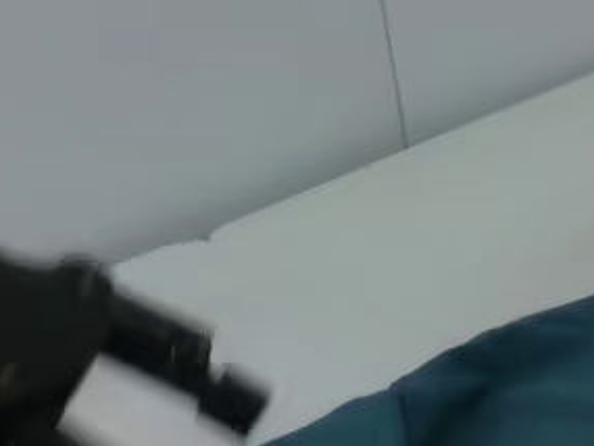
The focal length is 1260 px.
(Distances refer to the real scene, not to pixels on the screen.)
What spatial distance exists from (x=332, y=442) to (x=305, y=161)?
16.91 inches

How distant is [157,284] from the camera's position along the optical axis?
2.890ft

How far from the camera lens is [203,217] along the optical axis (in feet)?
3.248

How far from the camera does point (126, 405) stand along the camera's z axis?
28.32 inches

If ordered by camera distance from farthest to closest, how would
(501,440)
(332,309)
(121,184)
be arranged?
(121,184) > (332,309) > (501,440)

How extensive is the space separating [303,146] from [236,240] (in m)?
0.127

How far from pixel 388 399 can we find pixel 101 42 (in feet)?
1.270

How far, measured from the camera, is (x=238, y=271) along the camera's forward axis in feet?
2.862

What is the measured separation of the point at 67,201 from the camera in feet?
3.046

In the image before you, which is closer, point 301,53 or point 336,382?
point 336,382

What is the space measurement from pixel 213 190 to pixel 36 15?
0.201m

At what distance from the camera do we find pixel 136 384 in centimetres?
74.3

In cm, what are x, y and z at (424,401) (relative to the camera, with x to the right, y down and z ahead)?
(6.4, 8.9, 64.7)

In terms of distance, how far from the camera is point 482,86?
1.097 meters

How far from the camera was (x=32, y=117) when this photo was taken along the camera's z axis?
899 mm

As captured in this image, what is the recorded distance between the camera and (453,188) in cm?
94.4

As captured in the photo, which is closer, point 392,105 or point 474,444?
point 474,444

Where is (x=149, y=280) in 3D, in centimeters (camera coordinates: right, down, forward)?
(-10.5, 4.1, 89.3)

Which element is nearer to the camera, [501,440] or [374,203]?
[501,440]

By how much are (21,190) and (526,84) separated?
0.465 metres

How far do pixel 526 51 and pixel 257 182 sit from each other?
0.282 meters

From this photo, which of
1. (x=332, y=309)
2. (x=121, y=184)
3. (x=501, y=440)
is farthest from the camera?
(x=121, y=184)

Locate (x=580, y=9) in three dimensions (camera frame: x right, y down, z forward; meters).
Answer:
(0.252, -0.191, 1.130)
